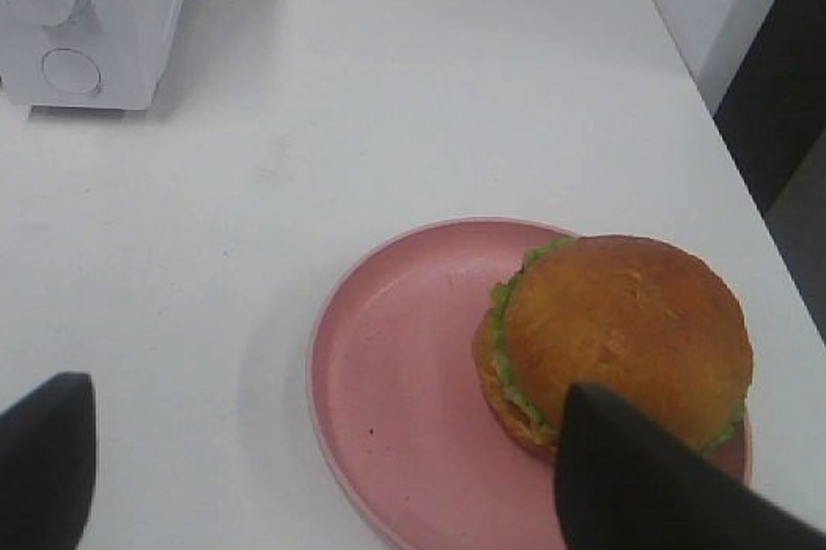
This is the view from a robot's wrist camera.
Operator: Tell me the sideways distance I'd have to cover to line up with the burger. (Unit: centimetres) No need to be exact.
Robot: 12 centimetres to the right.
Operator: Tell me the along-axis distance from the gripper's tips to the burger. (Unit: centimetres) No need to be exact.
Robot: 17 centimetres.
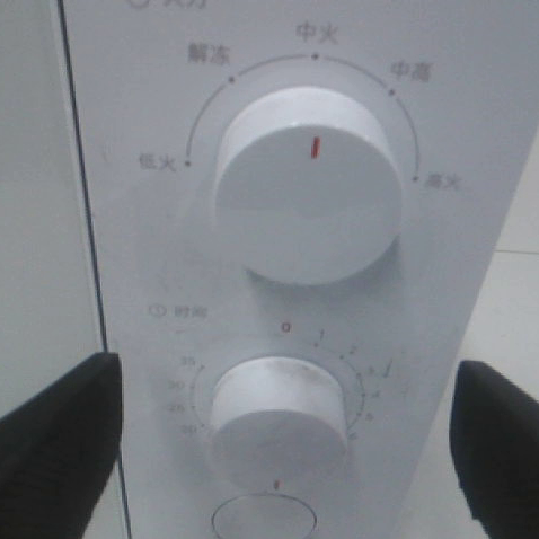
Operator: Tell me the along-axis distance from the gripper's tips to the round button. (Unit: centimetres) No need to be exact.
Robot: 5 centimetres.
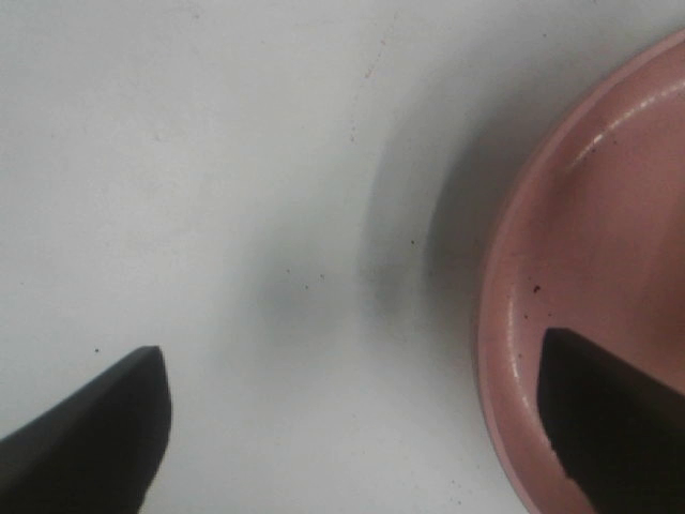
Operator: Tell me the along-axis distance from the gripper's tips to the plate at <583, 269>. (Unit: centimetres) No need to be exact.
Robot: 7 centimetres.
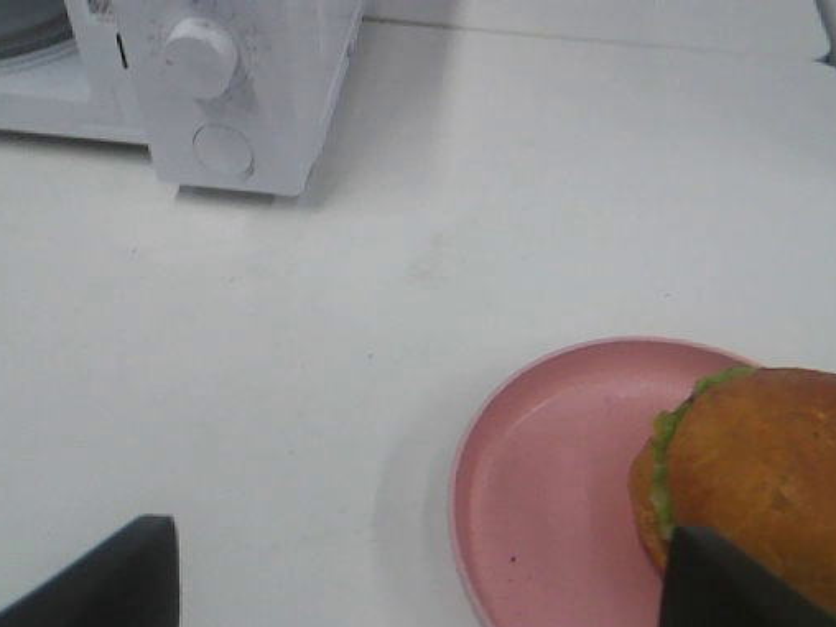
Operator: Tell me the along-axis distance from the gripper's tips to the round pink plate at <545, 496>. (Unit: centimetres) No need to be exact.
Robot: 24 centimetres.
